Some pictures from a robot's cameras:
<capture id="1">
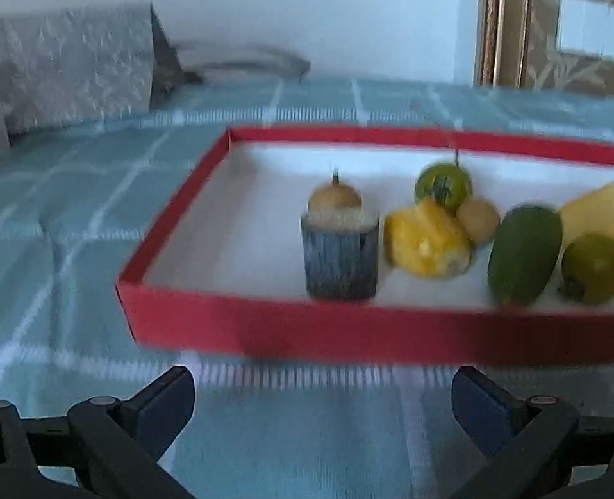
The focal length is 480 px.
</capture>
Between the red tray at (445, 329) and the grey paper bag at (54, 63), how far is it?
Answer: 47.0 centimetres
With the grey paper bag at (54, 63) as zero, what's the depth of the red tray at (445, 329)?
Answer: -26.2 centimetres
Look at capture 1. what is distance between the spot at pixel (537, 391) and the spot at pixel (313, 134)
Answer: 22.6 centimetres
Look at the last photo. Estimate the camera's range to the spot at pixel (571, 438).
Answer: 7.9 centimetres
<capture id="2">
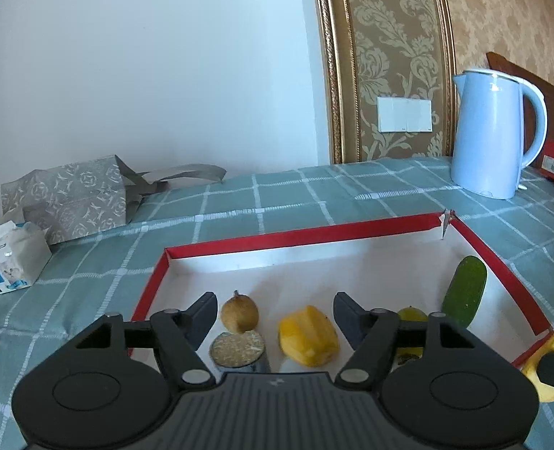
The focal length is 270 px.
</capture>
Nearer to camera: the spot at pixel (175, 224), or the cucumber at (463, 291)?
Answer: The cucumber at (463, 291)
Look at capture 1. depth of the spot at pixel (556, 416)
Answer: 8.5 centimetres
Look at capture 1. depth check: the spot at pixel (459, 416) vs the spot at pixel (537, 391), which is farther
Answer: The spot at pixel (537, 391)
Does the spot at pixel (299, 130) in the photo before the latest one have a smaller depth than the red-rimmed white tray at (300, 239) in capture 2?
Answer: No
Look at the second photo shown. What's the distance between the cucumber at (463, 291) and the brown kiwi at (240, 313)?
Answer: 17.5 centimetres
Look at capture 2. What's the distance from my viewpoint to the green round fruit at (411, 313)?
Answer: 16.0 centimetres
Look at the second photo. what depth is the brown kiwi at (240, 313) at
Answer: 18.8 centimetres
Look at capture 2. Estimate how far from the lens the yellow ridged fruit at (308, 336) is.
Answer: 16.4 centimetres
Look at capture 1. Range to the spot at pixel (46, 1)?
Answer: 65.5 centimetres
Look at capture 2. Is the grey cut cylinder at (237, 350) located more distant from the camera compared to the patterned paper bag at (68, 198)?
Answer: No
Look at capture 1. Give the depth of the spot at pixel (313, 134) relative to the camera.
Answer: 32.8 centimetres
